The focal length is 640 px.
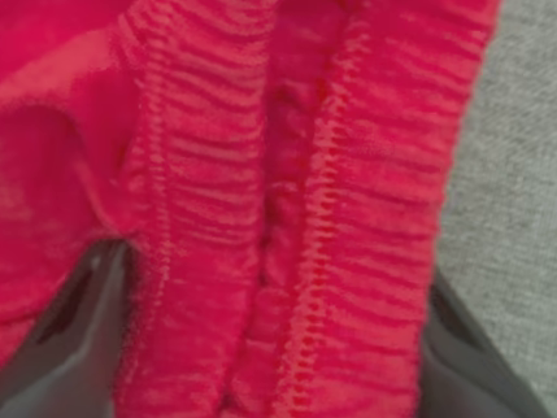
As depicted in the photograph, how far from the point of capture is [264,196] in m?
0.090

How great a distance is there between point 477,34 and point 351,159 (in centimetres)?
2.2

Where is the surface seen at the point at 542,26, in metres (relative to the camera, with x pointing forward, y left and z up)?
(0.108, -0.043, 0.030)

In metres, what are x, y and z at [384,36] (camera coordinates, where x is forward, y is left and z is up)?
(0.086, -0.014, 0.023)

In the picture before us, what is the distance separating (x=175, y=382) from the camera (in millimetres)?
89

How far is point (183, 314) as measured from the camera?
9.0 cm

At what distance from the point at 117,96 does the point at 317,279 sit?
0.125 feet

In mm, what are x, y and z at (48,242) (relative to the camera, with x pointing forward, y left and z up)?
(96, 35, -5)

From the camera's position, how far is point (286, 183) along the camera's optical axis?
3.55 inches

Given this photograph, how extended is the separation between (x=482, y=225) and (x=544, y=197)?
0.035 feet

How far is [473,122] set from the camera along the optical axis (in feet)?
0.343

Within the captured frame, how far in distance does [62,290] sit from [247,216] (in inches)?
1.10

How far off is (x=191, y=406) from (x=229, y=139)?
0.037 metres

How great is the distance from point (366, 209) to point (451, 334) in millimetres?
19

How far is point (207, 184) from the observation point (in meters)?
0.086

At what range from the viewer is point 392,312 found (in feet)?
0.276

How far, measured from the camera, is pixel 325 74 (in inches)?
3.48

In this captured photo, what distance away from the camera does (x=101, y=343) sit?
8.5 cm
